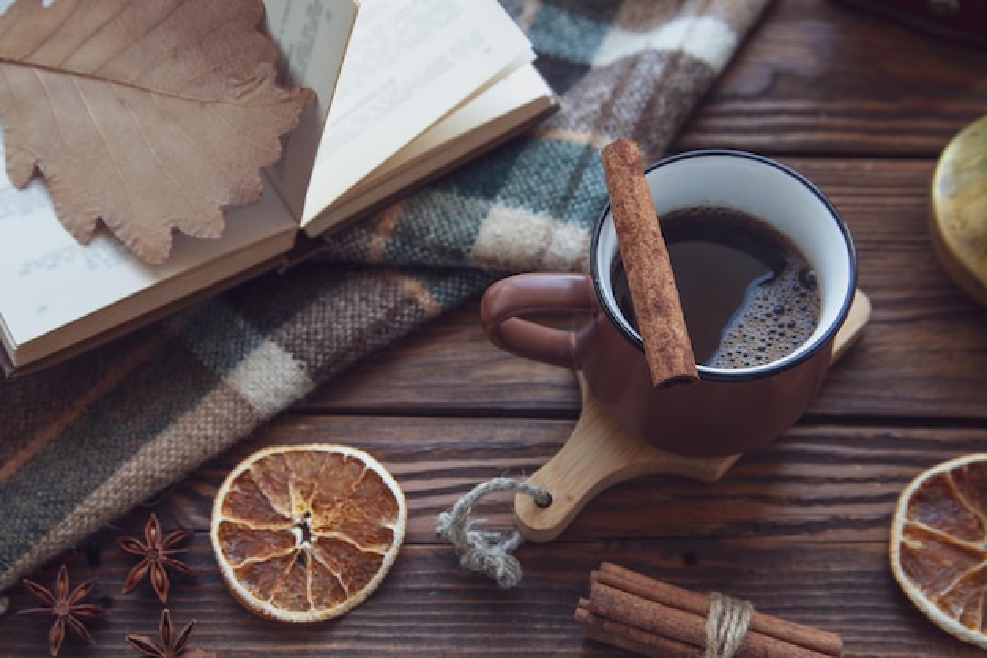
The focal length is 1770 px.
camera-to-twine knot located at x=486, y=542 distance: 60.6 centimeters
the dried citrus slice located at x=306, y=530 depth from viewpoint: 60.8 centimeters
dist the twine knot located at x=486, y=542 to the spot at x=669, y=437: 7.5 centimeters
camera-to-star anise located at x=155, y=557 distance: 60.3 centimeters
